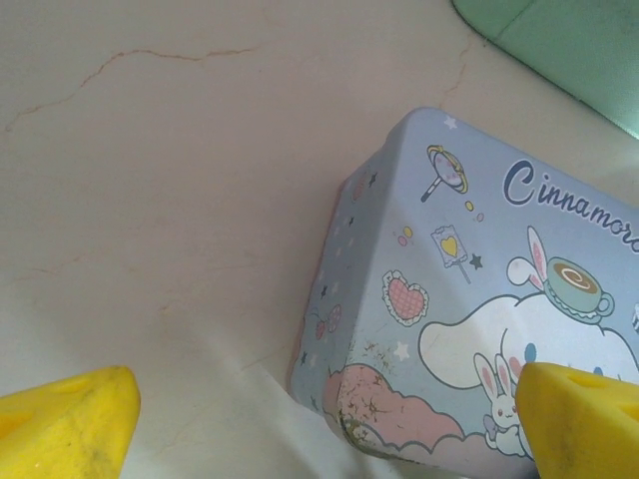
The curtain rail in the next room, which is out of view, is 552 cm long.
<question>Point x=170, y=275 closer than point x=490, y=107?</question>
<answer>yes</answer>
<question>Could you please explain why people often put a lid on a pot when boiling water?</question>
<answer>A lid keeps heat in, so the water boils sooner and uses less energy.</answer>
<question>Answer this for the image: point x=296, y=175 closer to the camera than point x=432, y=124?</question>
<answer>no</answer>
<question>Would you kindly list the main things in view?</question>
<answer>A decorated box, a green object and yellow gripper fingers.</answer>
<question>What distance separates the pale blue cartoon tin at pixel x=469, y=289 from the camera, in inches?</question>
<answer>about 5.6 inches</answer>
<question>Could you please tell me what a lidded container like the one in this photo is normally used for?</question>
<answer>It is normally used for storing small items and keeping them together.</answer>
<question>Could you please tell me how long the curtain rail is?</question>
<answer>552 cm</answer>
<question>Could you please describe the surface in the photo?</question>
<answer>It is a pale, smooth surface with thin, reddish-brown vein-like lines.</answer>
